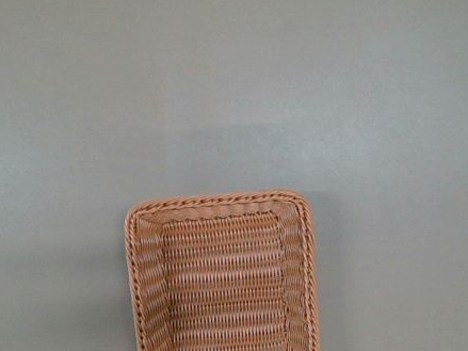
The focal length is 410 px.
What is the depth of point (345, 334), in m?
0.62
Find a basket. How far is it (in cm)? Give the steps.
Position in the image: (221, 265)
Opposite edges: (135, 325), (316, 310)
Span in pixels = √((316 - 135)² + (325 - 310)²) = 182 px
Actual span ≈ 24.4 cm
Distance = focal length · actual span / span in pixels = 410 · 24.4 / 182 = 55.0 cm
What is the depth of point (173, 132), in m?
0.58
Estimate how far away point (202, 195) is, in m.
0.54
